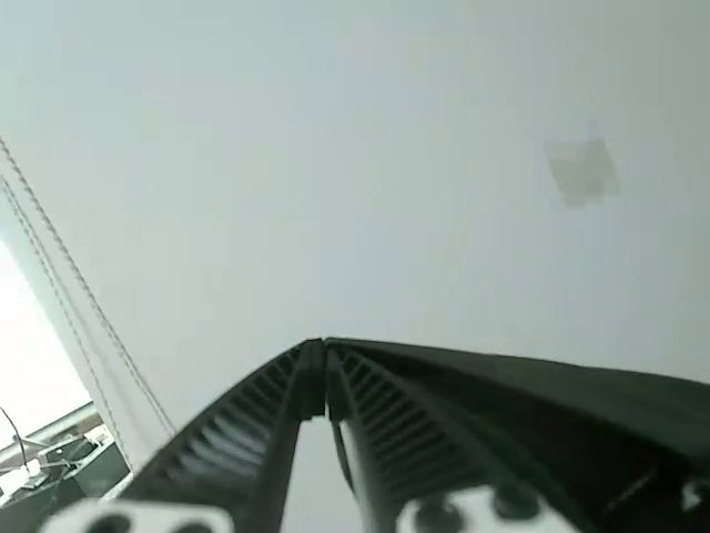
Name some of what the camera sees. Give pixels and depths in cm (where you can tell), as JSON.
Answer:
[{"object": "plain white wall", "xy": [366, 166], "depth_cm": 60.1}, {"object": "shirt", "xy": [576, 406]}]

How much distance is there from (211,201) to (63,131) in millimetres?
213

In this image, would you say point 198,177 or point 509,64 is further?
point 198,177

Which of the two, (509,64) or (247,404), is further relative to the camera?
(509,64)

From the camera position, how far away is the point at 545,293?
1.939 ft

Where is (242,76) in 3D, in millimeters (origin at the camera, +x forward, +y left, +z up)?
(606, 133, 231)

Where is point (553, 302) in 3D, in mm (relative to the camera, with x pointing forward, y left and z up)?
(591, -236, -41)

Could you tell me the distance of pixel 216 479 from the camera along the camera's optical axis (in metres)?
0.085

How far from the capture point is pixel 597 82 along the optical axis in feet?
1.828

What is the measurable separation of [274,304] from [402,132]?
0.264 m

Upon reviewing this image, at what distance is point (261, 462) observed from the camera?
0.089 meters

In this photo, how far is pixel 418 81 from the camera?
1.909 ft

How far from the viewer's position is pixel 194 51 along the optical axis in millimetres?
610

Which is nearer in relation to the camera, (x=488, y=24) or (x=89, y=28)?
(x=488, y=24)

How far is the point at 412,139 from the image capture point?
1.937 feet

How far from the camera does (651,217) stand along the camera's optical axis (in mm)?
566

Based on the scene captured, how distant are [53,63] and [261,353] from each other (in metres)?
0.451

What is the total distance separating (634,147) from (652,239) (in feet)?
0.347
